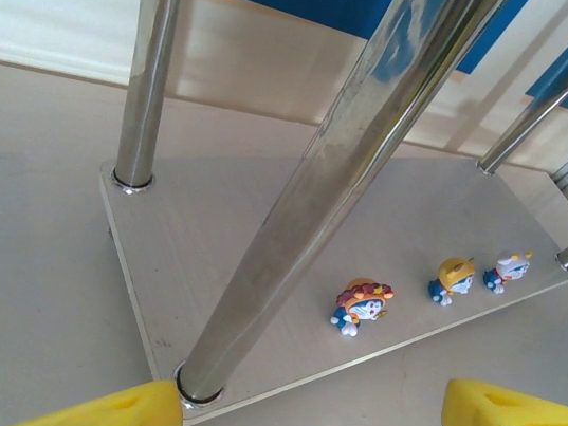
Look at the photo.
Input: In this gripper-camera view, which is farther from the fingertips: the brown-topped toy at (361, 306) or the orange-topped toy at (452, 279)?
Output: orange-topped toy
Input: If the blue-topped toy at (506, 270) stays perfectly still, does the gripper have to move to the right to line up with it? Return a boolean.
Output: True
